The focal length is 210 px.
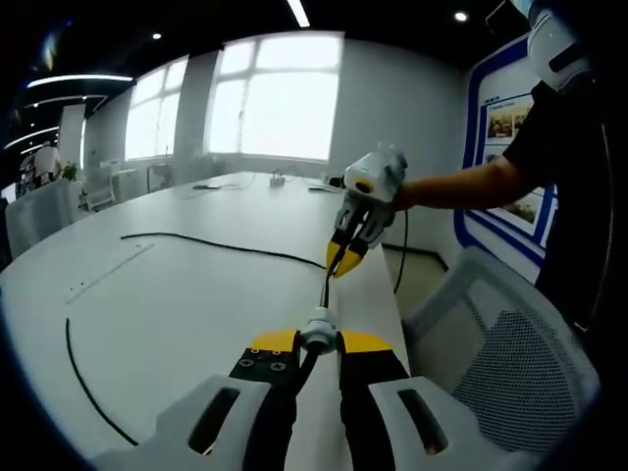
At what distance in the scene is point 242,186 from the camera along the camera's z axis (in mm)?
1181

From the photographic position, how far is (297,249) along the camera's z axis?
1.639ft

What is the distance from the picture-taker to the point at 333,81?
1.917 metres

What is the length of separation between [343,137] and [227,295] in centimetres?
221.3

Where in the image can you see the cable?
[326, 285]

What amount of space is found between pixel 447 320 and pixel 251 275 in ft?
1.124

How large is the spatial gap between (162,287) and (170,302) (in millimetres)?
48

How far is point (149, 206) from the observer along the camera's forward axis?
676 mm

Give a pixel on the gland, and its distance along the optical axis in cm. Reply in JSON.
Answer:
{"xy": [318, 330], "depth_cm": 10.7}

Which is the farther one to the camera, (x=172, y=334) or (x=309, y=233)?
(x=309, y=233)

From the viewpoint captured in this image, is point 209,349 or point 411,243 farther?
point 411,243

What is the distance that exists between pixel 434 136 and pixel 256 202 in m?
2.122

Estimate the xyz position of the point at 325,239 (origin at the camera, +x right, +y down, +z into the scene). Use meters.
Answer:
(0.021, 0.008, 0.575)

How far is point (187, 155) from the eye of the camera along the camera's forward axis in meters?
2.465

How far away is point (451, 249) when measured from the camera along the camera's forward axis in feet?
6.859

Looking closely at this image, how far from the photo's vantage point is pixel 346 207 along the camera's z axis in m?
0.323

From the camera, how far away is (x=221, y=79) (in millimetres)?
2067

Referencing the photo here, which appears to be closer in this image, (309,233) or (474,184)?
(474,184)

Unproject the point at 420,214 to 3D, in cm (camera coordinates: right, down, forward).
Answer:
(126.9, -28.0, 234.1)
